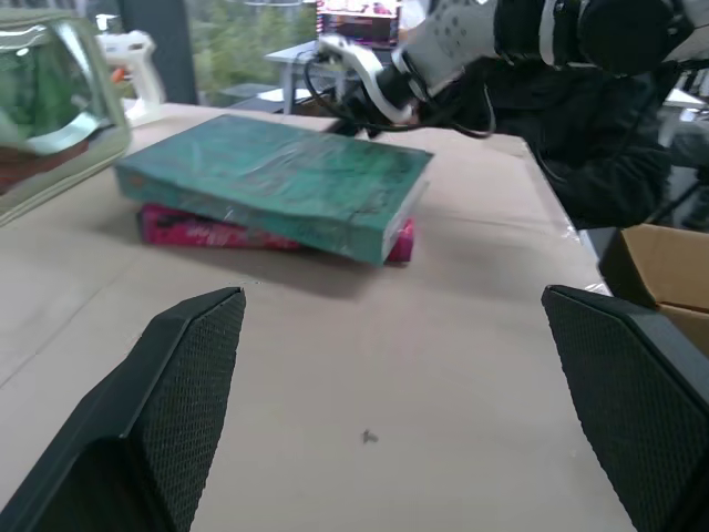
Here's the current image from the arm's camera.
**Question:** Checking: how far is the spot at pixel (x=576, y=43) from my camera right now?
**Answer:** 32.0 centimeters.

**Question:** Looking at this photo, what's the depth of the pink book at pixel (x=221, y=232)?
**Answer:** 35.8 centimeters.

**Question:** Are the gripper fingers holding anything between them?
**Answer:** No, the space between them is empty.

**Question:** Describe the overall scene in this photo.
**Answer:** A pale tabletop fills most of the view, with two stacked book-like items on it and black gripper fingers at the lower left and right. A clear-sided container stands at the left edge, and a cardboard box is at the right. Behind the table are a robot arm, a screen and windows with greenery outside.

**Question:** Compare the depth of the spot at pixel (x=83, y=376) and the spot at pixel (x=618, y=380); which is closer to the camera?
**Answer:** The spot at pixel (x=618, y=380).

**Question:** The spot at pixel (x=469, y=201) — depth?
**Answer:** 46.5 centimeters.

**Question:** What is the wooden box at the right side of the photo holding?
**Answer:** The box at the right is cardboard, not wood, and its contents can't be seen.

